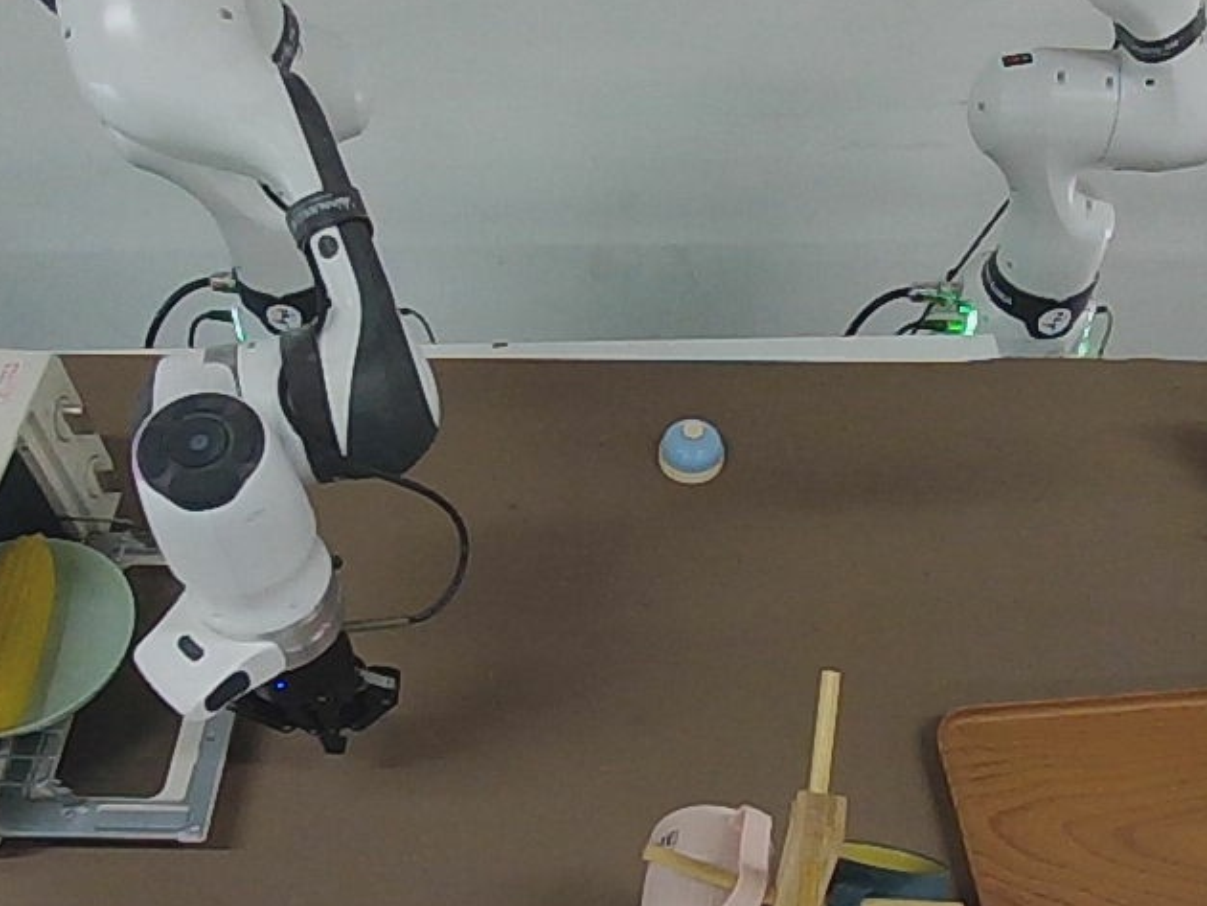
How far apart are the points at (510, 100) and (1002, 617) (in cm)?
107.6
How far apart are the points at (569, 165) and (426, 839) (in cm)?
117.6
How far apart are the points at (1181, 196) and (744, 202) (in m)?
0.687
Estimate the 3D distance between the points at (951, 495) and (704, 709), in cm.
34.4
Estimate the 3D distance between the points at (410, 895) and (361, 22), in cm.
121.1
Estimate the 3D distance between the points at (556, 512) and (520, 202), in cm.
87.5
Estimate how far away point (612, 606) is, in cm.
106.2
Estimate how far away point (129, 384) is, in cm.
121.0
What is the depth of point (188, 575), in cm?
67.1
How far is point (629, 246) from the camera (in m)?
1.890
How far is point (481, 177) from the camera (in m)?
1.768
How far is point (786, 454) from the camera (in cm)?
117.1
